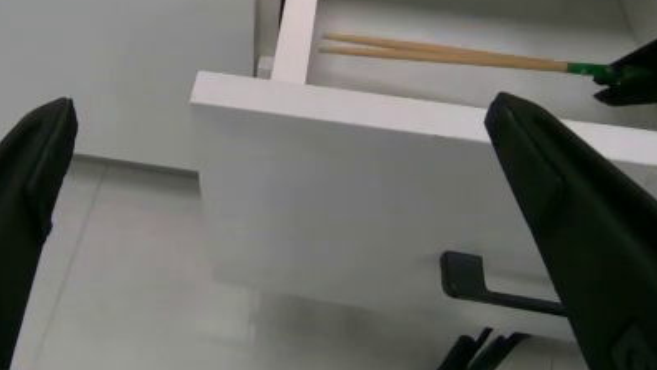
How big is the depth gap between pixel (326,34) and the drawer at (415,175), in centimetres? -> 22.3
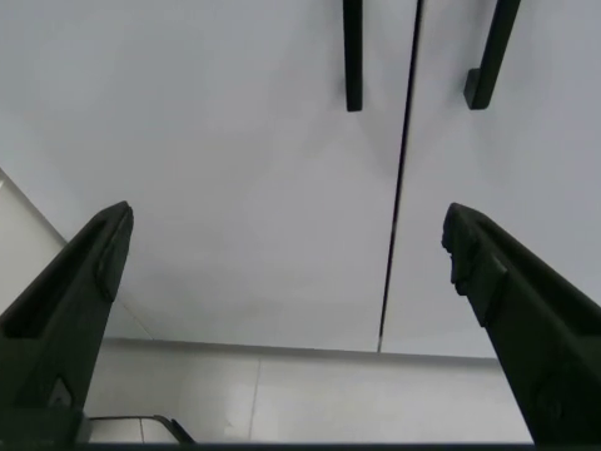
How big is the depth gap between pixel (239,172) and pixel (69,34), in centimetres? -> 9.7
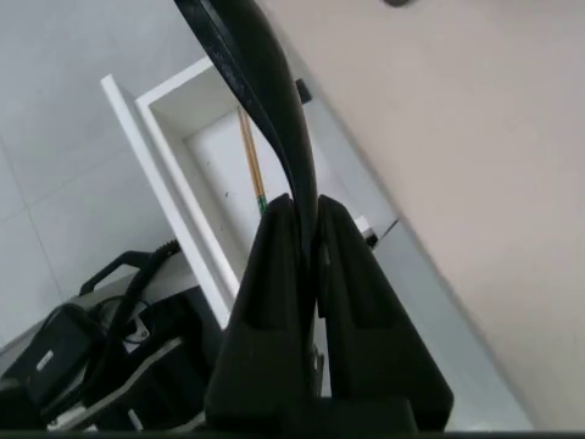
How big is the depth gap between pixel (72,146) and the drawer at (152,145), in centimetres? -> 57.0
